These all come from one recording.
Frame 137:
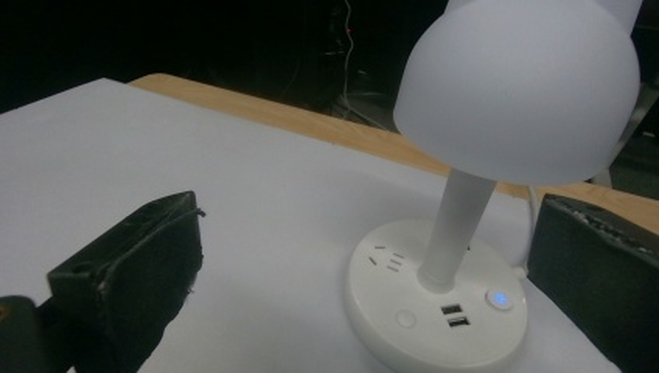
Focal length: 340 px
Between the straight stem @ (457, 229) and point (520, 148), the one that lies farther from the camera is the straight stem @ (457, 229).
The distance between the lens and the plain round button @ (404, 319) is 20cm.
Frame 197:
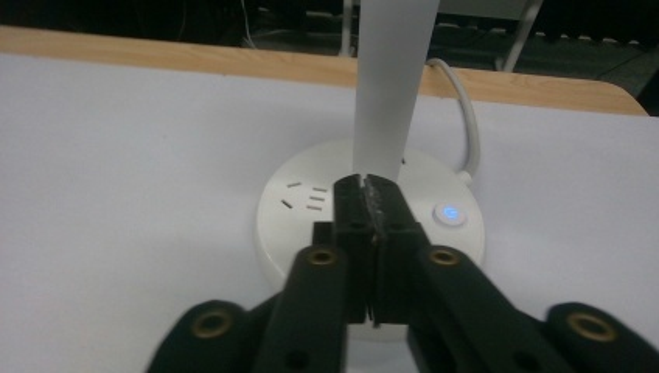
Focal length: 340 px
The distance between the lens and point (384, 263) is 8cm.
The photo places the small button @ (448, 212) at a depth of 17cm.
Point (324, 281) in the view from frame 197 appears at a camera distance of 6cm.
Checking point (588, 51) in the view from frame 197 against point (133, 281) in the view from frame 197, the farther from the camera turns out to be point (588, 51) in the view from frame 197.
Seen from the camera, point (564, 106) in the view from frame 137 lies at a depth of 11cm.
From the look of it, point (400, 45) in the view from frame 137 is 188cm from the camera.
